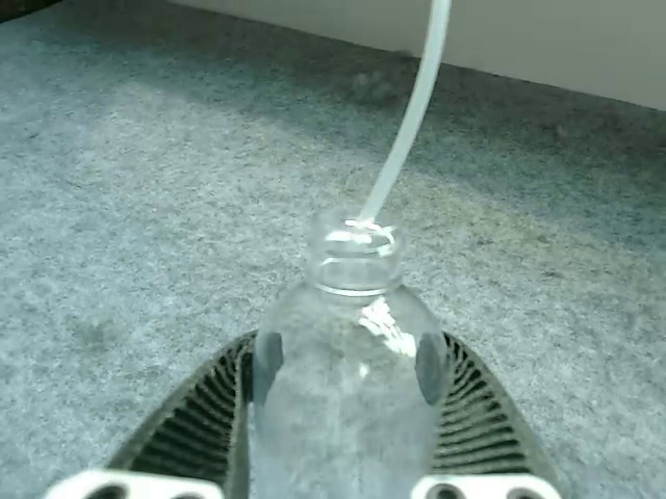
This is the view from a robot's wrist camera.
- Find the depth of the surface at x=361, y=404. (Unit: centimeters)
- ~9.3 centimetres
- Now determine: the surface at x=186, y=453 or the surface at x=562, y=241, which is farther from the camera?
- the surface at x=562, y=241
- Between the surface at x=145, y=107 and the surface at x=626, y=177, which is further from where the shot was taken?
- the surface at x=145, y=107
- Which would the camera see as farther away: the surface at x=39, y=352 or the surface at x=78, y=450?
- the surface at x=39, y=352
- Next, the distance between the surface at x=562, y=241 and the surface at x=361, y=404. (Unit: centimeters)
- ~22.1 centimetres
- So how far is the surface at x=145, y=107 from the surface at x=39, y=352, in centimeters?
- ~23.7 centimetres
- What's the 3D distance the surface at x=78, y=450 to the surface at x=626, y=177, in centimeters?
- ~34.6 centimetres
